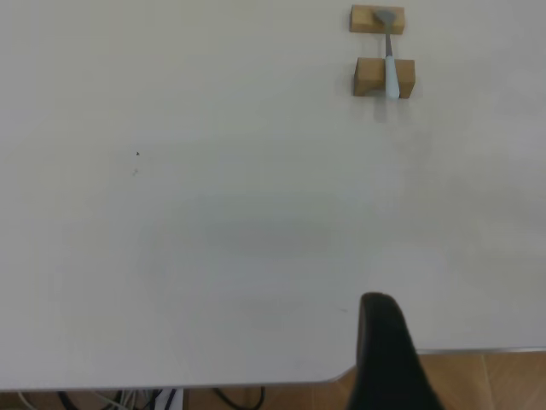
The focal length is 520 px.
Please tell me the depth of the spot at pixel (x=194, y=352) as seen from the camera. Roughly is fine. Around 18 inches
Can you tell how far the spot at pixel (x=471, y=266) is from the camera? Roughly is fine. Around 20 inches
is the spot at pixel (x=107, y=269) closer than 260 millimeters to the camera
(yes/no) No
